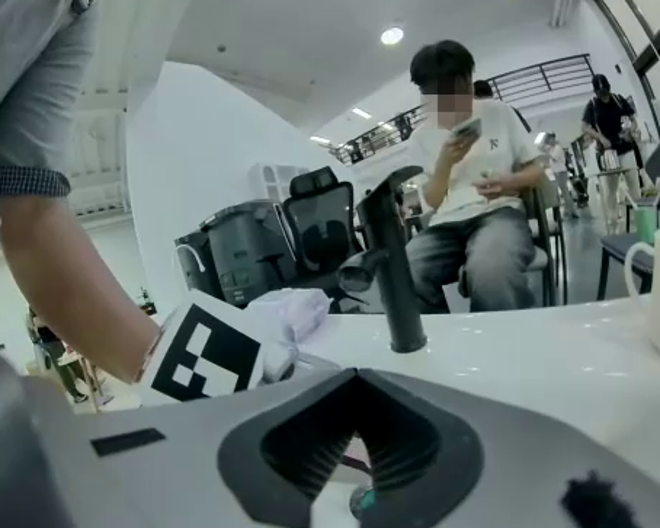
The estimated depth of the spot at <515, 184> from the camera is 51.2 cm.
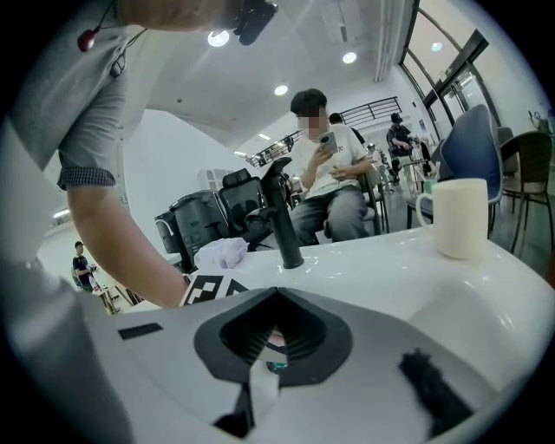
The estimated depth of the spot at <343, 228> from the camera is 42.8 cm.
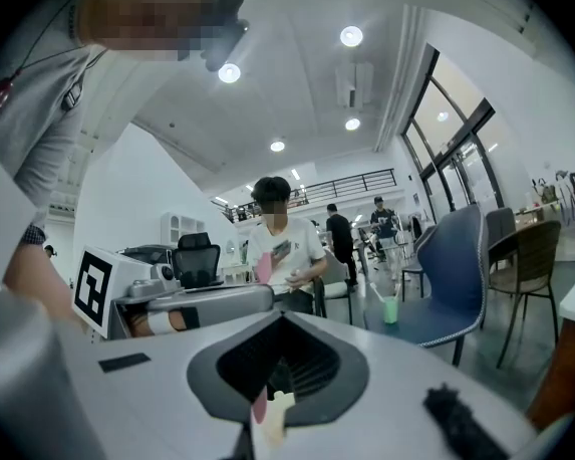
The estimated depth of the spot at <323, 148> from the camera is 604.0 cm.
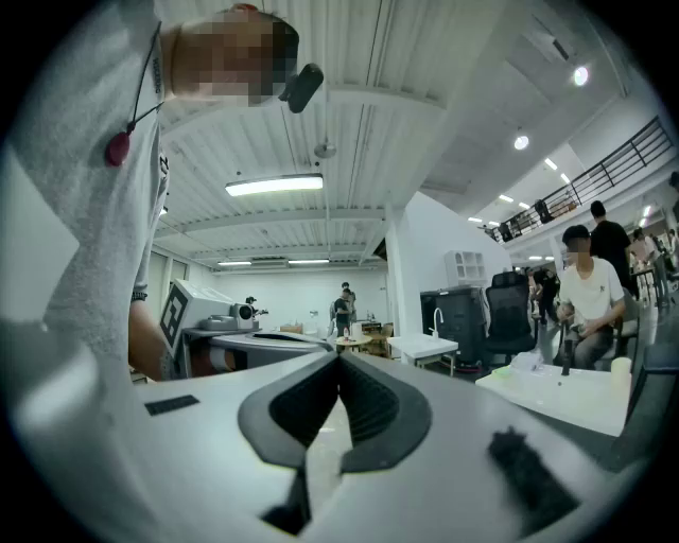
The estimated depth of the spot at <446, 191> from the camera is 603.3 cm.
